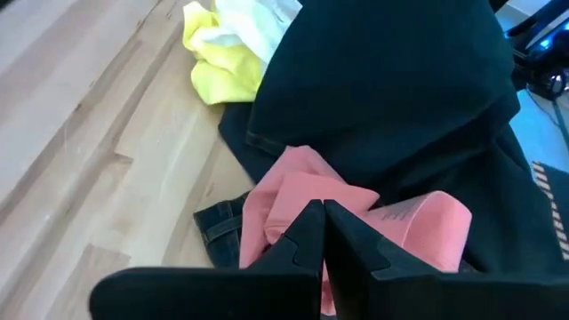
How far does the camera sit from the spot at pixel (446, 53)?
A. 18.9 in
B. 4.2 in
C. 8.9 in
C
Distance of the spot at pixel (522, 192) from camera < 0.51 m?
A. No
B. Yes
B
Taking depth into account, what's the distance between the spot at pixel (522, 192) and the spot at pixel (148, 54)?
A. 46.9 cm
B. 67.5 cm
A
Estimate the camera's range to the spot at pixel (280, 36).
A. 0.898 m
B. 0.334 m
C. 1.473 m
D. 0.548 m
B
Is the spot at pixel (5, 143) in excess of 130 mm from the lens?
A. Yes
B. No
A
